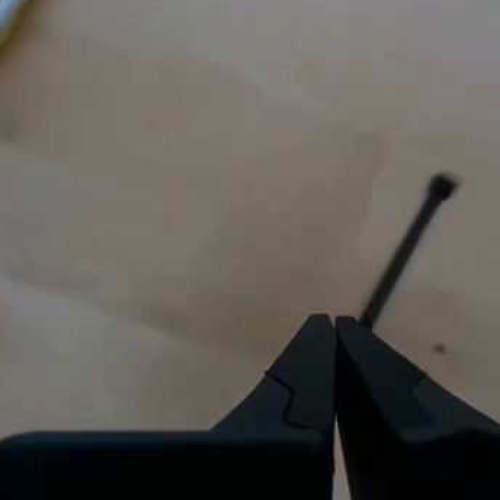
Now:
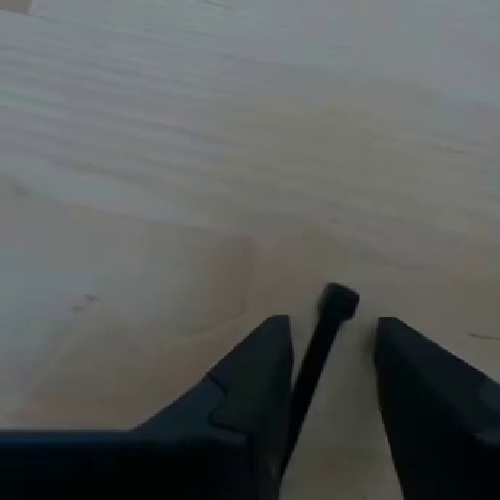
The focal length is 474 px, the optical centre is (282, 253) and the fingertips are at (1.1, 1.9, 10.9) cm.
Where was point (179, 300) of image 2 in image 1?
[323, 175]
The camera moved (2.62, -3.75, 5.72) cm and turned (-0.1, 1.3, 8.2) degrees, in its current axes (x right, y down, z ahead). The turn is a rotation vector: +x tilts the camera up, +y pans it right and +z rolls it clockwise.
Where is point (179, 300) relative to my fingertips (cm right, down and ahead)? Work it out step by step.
In image 1: (323, 175)
Lens distortion: small
With the camera's turn undone = (323, 175) rotated by (0.1, -1.3, -8.2) degrees = (301, 170)
Disparity in y = 170 − 300 = -130 px
Pixels from centre = 170 − 253 = -83 px
Depth = (focal length × move down − pixels from centre × move ahead) / disparity = (474 × (-3.75) − (-83) × 5.72) / (-130) = (-1777.5 − (-474.76)) / (-130) = -1302.74 / (-130) = 10.0 cm
Right of the camera = (x − centre x) × depth / focal length = (179 − 282) × 10.0 / 474 = -2.2 cm
Down from the camera = (y − centre y) × depth / focal length = (300 − 253) × 10.0 / 474 = 1.0 cm
Offset = (right, down, depth) − fingertips = (-2.2, 1.0, 10.0) − (1.1, 1.9, 10.9) = (-3.3, -0.9, -0.9) cm
Between the fingers? maybe
